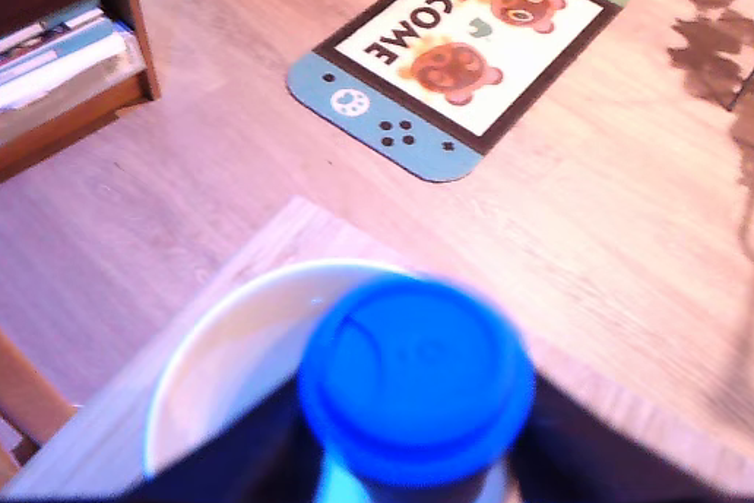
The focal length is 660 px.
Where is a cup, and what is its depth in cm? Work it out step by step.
Position in the image: (415, 377)
Opposite edges: (316, 330), (504, 453)
Apparent span = √((504 − 316)² + (453 − 330)²) = 225 px
Real span ≈ 3.4 cm
Distance from the camera = focal length × real span / apparent span = 660 × 3.4 / 225 = 10.0 cm
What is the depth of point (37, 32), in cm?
105.4
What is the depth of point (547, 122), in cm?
138.9
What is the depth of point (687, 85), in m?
1.51
